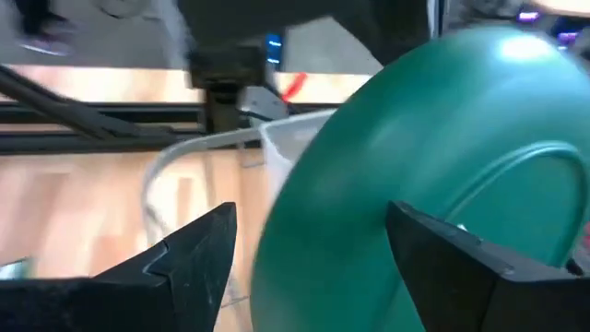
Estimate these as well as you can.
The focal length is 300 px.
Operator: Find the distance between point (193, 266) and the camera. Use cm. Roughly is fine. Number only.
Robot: 7
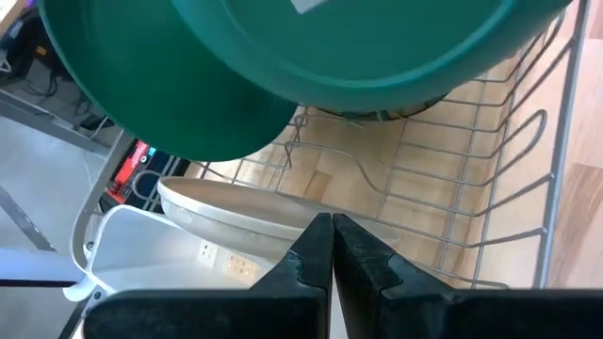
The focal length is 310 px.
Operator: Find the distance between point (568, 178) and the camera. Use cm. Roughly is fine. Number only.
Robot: 26
